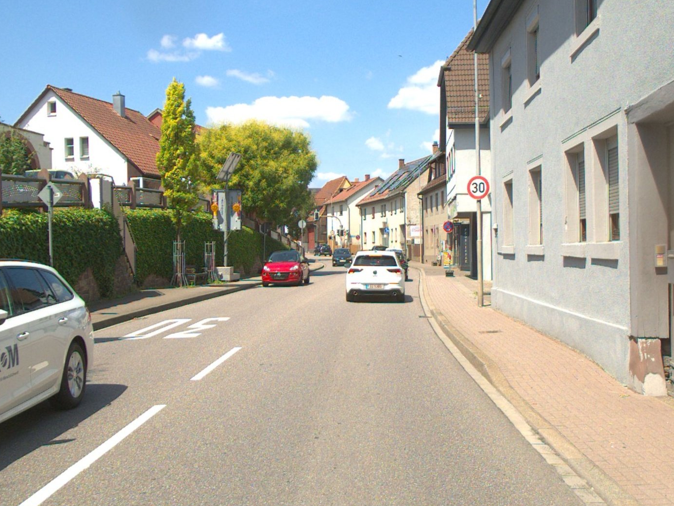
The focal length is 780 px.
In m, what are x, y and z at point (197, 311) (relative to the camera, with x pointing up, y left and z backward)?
(-1.47, 3.70, -20.88)

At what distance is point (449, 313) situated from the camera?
17.1 metres

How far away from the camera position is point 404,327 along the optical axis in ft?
50.9

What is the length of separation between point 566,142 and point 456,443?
6.21m

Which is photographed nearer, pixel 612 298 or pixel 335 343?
pixel 612 298

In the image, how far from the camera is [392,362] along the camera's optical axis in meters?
10.9

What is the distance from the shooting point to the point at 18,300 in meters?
7.24

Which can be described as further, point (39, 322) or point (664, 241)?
point (664, 241)

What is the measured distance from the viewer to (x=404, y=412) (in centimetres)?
763

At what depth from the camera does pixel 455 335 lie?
13.5 meters

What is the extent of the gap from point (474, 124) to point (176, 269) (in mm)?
14549

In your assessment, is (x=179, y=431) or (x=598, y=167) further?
(x=598, y=167)

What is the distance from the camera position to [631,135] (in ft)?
28.2

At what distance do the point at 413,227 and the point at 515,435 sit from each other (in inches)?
2801

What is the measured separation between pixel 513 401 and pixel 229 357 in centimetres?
466

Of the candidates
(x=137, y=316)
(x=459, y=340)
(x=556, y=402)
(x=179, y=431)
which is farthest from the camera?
(x=137, y=316)

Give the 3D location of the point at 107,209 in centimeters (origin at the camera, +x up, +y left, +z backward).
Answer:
(121, 675, -2322)

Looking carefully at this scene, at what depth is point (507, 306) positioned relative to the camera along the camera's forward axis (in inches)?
653

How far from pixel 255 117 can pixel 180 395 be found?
40589 mm

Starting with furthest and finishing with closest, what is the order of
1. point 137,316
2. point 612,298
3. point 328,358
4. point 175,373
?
point 137,316, point 328,358, point 175,373, point 612,298

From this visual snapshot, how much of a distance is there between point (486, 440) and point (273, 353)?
5755 millimetres

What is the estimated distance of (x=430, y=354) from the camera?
11793 millimetres

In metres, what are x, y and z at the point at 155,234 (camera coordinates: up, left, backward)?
(0.69, 6.87, -29.91)
